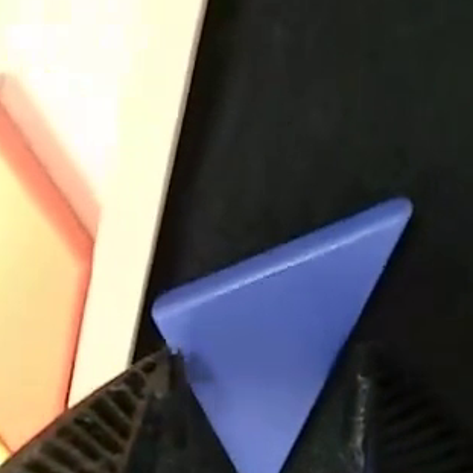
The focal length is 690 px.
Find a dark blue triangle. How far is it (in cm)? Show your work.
Position in the image: (260, 329)
Edges: (196, 281), (337, 354)
Apparent span = sqrt((337 - 196)^2 + (354 - 281)^2) = 159 px
Actual span: about 2.9 cm
Depth = focal length * actual span / apparent span = 690 * 2.9 / 159 = 12.6 cm
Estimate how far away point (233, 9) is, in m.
0.111
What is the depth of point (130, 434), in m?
0.105
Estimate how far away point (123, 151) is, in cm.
11.3
